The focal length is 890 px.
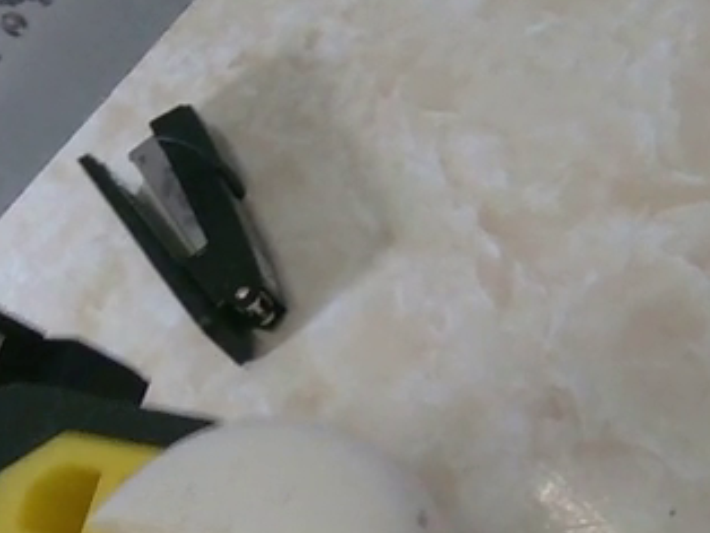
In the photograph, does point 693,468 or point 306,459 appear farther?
point 693,468

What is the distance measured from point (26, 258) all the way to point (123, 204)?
0.12m

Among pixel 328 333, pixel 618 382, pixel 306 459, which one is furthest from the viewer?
pixel 328 333

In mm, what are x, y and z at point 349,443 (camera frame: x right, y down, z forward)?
(-1, 20, 98)

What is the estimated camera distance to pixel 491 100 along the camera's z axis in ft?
1.38

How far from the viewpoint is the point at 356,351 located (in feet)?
1.29

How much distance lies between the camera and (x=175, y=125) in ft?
1.59

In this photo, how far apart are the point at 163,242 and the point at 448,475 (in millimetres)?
184

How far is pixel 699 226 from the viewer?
0.33 metres

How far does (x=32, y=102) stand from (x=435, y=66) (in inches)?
11.45

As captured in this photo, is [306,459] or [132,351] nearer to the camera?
[306,459]

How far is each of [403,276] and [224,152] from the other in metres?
0.15

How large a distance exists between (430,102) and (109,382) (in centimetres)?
29.2

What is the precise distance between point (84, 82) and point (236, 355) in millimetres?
288

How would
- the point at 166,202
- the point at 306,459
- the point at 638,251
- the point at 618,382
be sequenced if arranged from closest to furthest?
1. the point at 306,459
2. the point at 618,382
3. the point at 638,251
4. the point at 166,202

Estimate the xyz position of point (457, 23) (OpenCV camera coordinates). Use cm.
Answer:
(5.2, -12.0, 45.5)

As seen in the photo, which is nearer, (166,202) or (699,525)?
(699,525)

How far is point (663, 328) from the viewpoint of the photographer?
0.32 meters

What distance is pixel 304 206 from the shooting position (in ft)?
1.48

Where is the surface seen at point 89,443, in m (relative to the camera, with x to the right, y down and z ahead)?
(-0.037, 0.025, 0.130)

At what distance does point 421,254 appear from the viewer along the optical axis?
399 mm

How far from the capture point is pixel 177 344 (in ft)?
1.48

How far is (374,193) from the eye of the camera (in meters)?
0.43
